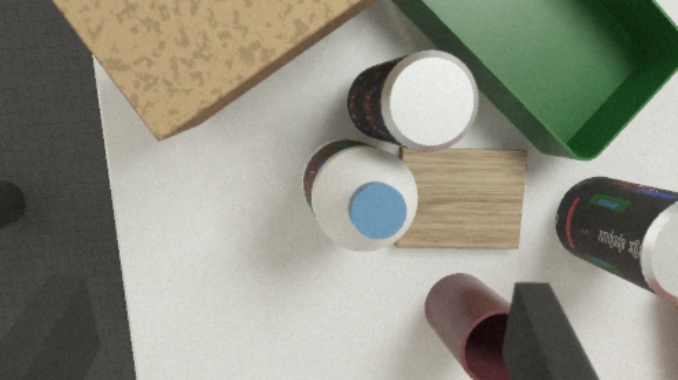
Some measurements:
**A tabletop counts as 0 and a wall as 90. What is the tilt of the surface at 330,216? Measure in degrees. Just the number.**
56

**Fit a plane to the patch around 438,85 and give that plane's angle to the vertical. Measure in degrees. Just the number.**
90

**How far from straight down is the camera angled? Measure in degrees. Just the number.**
11

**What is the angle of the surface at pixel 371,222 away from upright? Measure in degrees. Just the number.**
90

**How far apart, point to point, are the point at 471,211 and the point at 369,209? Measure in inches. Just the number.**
6

